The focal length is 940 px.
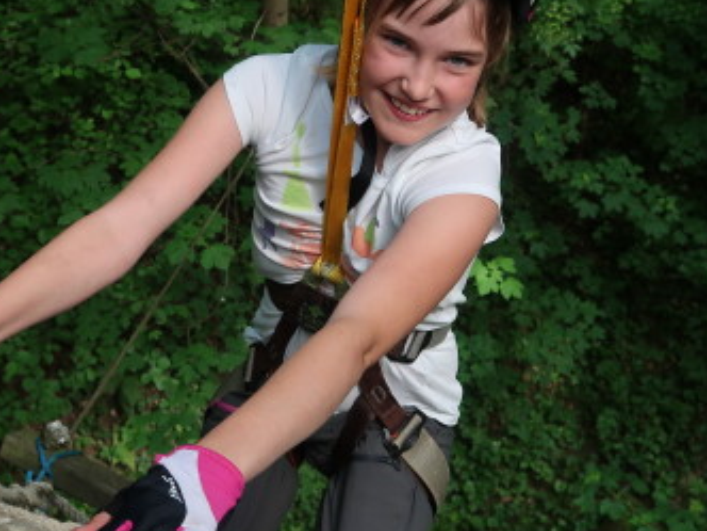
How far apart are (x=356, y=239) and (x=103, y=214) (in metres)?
0.53

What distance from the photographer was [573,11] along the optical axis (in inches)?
243

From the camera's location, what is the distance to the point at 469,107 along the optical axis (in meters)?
2.14

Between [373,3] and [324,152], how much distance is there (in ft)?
1.10

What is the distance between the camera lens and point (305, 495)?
5.55 metres

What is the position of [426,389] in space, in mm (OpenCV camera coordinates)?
(173, 291, 2285)

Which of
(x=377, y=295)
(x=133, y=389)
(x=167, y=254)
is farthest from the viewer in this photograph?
(x=133, y=389)

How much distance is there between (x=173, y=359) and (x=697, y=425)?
165 inches

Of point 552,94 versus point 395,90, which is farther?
point 552,94

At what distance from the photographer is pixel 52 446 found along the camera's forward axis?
10.6 ft

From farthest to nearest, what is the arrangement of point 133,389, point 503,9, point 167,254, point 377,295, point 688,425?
point 688,425, point 133,389, point 167,254, point 503,9, point 377,295

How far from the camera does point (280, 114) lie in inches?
79.9

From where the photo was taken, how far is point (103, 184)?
377 cm

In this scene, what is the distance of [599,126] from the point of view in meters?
7.52

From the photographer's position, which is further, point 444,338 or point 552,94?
point 552,94

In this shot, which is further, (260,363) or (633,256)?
(633,256)

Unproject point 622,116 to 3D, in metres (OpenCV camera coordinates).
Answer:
(2.11, -1.17, 7.39)

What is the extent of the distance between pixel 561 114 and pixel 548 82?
35.8 inches

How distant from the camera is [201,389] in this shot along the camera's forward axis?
4.23 m

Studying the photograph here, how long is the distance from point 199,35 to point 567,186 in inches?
137

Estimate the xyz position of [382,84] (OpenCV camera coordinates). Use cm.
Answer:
(6, -37, 192)

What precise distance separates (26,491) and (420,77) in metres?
1.28

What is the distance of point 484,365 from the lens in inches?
244
